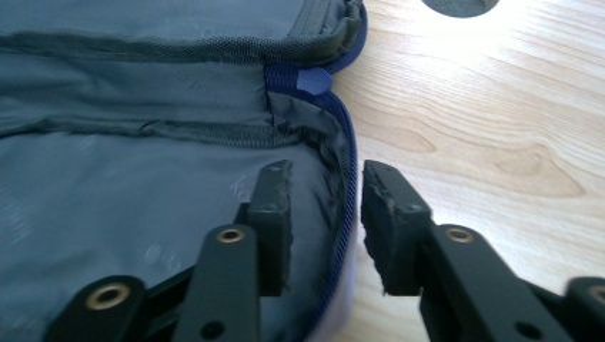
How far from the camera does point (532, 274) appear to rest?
0.130 m

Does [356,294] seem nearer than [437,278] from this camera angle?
No

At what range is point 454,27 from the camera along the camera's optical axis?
17.2 centimetres

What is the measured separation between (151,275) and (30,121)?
0.111 meters

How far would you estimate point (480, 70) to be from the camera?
0.162 m

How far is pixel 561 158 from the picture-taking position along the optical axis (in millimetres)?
145

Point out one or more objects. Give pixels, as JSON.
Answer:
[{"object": "dark round disc", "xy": [461, 7]}]

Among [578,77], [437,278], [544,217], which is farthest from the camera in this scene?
[578,77]

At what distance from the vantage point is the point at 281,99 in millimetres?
145

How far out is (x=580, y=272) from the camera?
12.9 centimetres

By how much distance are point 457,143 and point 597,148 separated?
2.55 inches

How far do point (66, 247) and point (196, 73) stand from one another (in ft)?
0.305

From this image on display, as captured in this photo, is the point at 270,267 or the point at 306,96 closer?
the point at 270,267

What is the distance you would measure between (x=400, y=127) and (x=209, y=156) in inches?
3.76

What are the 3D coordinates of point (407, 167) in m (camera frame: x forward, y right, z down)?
(0.148, 0.051, -0.002)

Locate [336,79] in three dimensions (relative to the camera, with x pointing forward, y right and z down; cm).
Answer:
(16.5, 1.9, -5.0)

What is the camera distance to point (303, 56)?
0.435ft

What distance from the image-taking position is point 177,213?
133mm
